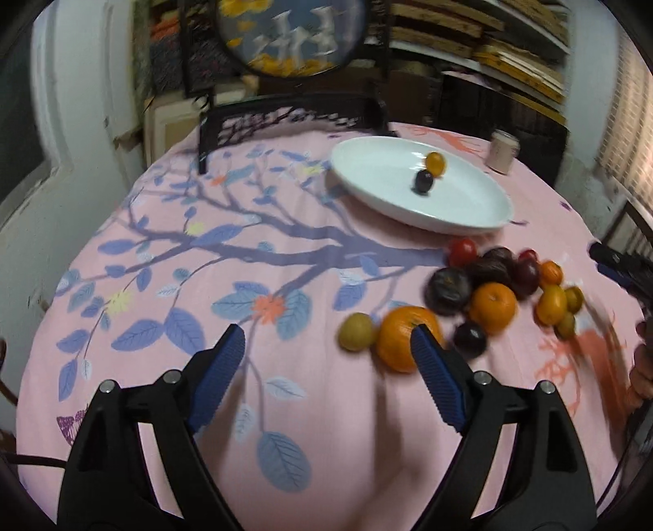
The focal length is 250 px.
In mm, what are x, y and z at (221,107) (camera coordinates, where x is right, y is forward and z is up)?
(-181, 350, 263)

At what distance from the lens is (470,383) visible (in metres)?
0.068

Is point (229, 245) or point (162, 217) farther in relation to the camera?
point (162, 217)

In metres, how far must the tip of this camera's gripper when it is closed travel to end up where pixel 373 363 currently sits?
0.052

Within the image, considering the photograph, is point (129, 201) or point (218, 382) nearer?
point (218, 382)

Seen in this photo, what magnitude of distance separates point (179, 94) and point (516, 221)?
1.437m

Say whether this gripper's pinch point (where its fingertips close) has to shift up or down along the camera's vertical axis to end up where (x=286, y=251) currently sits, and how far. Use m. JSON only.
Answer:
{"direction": "up", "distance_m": 0.042}

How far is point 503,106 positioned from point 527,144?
20.35 inches

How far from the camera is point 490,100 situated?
1655 mm

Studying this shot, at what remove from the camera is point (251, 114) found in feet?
1.267

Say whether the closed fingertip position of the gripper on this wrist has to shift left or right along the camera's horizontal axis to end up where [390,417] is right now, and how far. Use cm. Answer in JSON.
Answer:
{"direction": "right", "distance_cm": 3.9}

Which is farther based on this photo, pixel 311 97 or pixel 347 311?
pixel 311 97

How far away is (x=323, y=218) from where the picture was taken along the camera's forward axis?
26.2 cm

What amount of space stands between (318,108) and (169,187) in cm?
31.4

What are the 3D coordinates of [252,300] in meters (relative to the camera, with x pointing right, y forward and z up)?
(-0.057, 0.186, -0.032)

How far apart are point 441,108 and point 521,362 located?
118.5cm

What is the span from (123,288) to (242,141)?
1.124ft

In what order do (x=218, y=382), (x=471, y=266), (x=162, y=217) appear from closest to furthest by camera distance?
(x=218, y=382)
(x=471, y=266)
(x=162, y=217)

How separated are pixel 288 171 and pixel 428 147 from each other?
9.70 inches

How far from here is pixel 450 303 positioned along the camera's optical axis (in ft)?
0.571

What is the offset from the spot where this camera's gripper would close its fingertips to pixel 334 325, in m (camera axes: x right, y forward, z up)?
(0.006, 0.044, -0.012)

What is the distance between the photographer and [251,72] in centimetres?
32.2

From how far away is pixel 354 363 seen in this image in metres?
0.154

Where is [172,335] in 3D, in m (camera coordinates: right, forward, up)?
(-0.116, 0.157, -0.057)

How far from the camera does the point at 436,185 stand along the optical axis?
0.332m

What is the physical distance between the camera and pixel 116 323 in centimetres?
15.4

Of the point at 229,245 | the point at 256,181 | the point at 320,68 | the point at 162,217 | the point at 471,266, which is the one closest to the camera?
the point at 471,266
